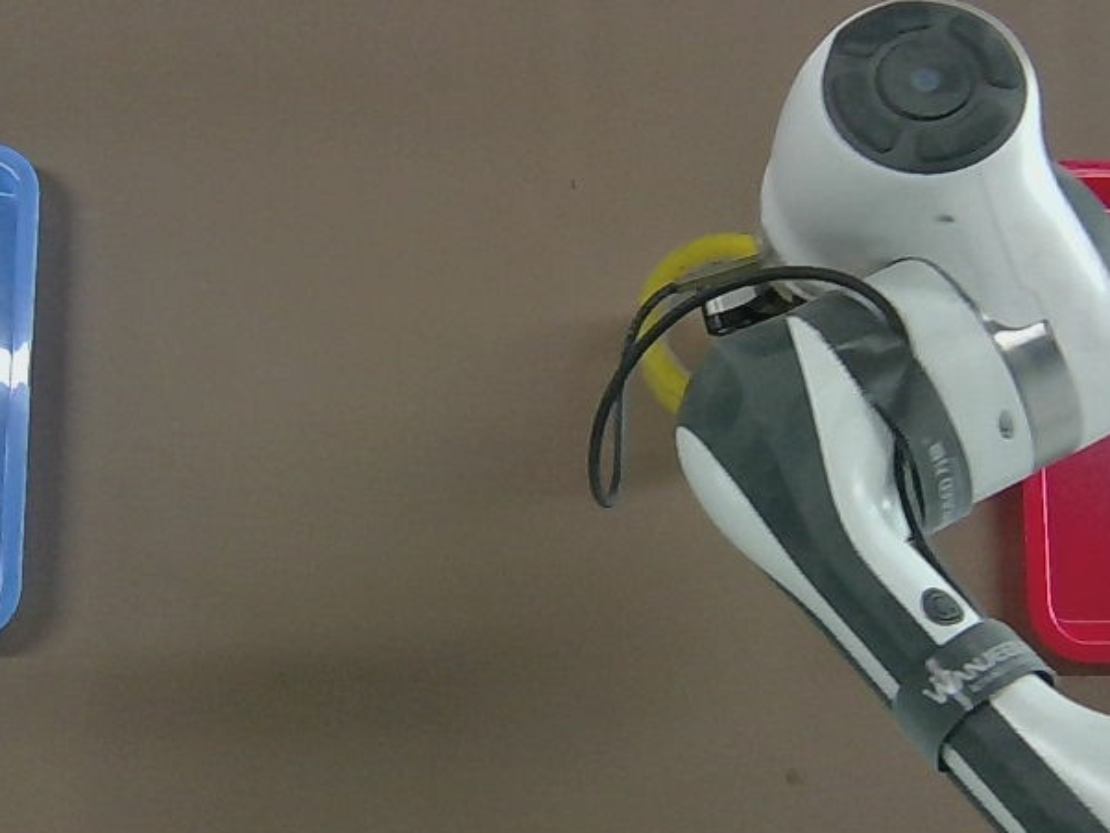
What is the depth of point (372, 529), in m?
0.852
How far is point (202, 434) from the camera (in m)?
0.859
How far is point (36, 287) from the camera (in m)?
0.845
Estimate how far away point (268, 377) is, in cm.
86.7
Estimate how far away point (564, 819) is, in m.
0.835
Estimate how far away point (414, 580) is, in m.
0.847
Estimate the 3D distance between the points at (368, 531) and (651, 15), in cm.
41.1
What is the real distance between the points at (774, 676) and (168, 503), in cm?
42.3
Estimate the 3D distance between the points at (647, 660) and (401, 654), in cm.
16.4
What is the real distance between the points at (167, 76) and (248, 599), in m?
0.370
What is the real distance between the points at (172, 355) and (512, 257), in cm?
24.3
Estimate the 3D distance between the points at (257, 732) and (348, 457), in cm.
19.2
